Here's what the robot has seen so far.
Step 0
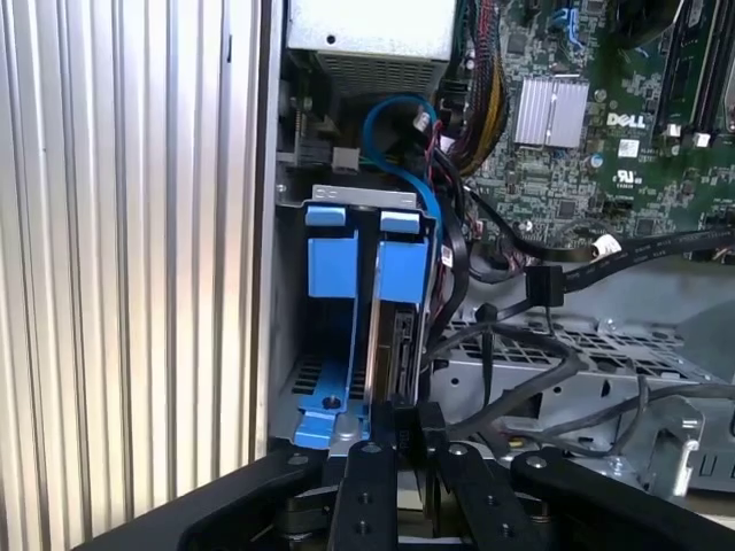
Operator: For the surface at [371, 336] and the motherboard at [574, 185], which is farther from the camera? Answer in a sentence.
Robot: The motherboard at [574, 185] is the farther one.
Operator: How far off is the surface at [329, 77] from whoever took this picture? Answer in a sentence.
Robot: It's about 21.1 cm away.
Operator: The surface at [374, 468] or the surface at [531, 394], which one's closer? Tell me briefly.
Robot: Should be the surface at [374, 468].
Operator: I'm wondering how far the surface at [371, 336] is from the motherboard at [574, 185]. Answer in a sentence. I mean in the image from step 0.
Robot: My estimate is 20.0 cm.
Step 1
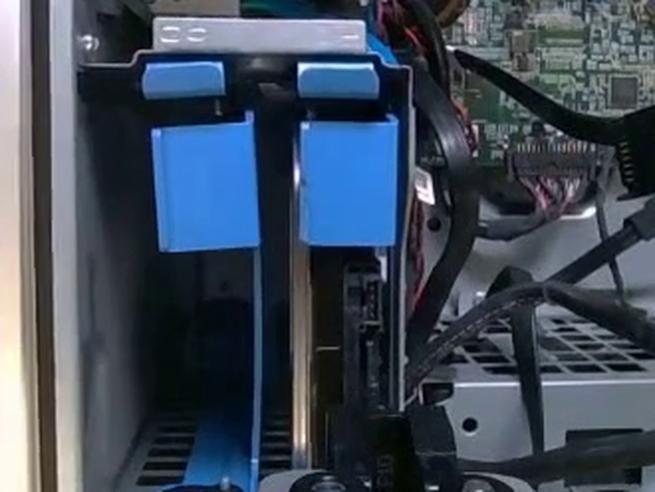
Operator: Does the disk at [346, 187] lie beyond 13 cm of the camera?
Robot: yes
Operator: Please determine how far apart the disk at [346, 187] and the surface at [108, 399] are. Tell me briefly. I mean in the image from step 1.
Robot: Close to 8.7 cm.
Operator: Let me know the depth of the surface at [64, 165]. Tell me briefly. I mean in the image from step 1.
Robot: Estimated at 14.8 cm.
